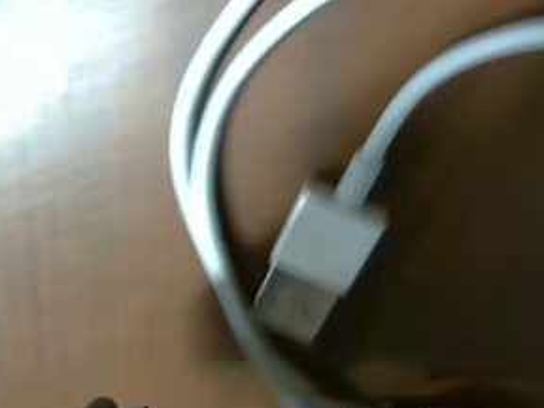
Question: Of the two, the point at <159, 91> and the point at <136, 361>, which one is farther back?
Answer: point at <136, 361>

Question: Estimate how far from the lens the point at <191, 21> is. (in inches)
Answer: 3.4

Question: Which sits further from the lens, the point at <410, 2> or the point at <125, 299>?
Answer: point at <125, 299>

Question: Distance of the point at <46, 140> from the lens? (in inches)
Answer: 3.8

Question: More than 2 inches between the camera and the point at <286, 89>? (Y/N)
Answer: Y

